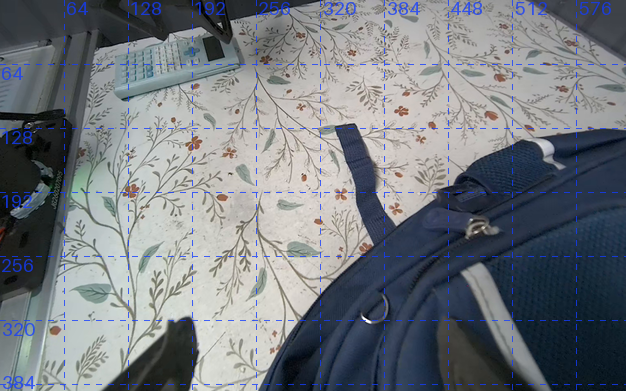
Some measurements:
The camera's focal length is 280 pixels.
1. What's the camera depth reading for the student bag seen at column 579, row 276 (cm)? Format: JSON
{"value_cm": 11.3}
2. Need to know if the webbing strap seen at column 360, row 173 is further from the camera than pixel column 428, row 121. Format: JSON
{"value": false}
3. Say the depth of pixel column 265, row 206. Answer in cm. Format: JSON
{"value_cm": 27.7}
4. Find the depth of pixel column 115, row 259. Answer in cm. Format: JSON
{"value_cm": 25.7}
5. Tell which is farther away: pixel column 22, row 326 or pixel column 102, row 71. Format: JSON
{"value": "pixel column 102, row 71"}
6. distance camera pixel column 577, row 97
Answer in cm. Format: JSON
{"value_cm": 33.2}
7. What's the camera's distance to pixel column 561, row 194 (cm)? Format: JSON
{"value_cm": 14.4}
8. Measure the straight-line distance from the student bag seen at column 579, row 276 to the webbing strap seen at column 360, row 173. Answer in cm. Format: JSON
{"value_cm": 18.0}
